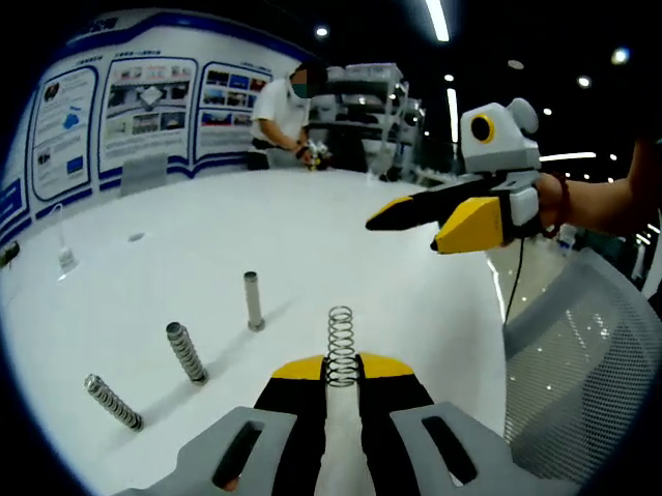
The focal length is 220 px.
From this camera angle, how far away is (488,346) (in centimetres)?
18.3

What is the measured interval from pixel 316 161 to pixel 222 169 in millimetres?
1338

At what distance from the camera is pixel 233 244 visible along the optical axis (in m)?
0.337

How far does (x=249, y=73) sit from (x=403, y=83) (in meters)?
1.862

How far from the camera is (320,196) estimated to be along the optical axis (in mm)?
725

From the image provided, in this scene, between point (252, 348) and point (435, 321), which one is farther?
point (435, 321)

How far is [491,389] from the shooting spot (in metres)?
0.131

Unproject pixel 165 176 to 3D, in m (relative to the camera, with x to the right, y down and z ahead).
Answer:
(-1.190, -0.519, 1.184)

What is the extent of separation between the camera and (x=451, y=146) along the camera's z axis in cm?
409.1

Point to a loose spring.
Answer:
(340,334)

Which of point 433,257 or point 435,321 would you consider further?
point 433,257

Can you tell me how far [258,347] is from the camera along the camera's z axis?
0.171m

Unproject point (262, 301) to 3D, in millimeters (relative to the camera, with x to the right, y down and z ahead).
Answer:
(-75, 58, 226)

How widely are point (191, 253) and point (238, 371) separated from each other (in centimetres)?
22.7

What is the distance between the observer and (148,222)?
1.264 feet

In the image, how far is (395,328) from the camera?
210 millimetres

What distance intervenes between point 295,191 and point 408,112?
3209 mm

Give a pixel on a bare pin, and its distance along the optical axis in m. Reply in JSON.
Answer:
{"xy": [253, 299], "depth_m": 0.175}

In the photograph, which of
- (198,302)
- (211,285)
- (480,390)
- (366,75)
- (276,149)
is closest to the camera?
(480,390)
